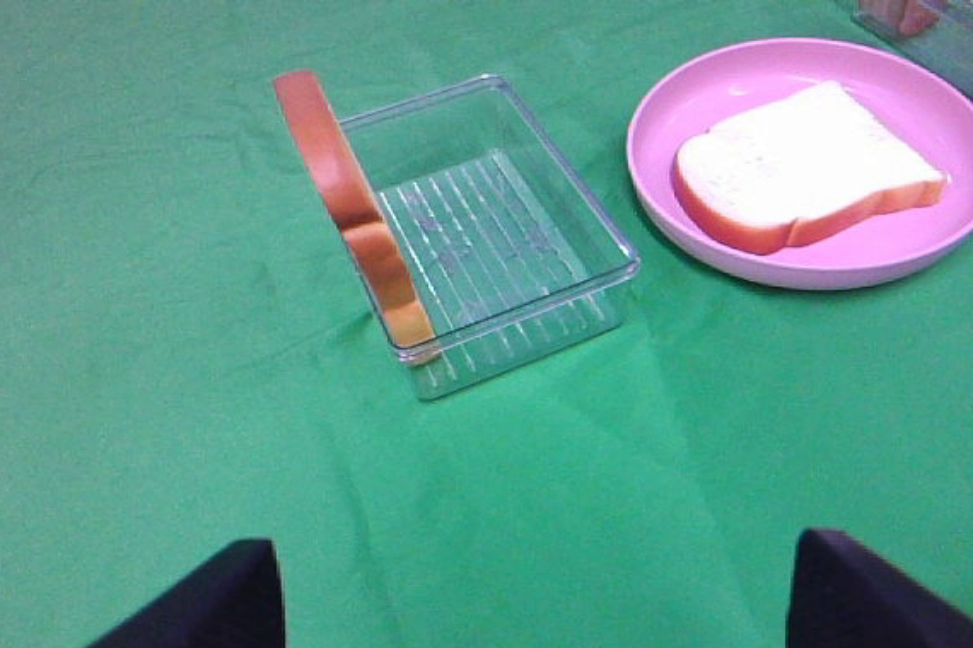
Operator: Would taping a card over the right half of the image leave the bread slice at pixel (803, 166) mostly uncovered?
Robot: no
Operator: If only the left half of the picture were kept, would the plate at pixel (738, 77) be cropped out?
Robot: yes
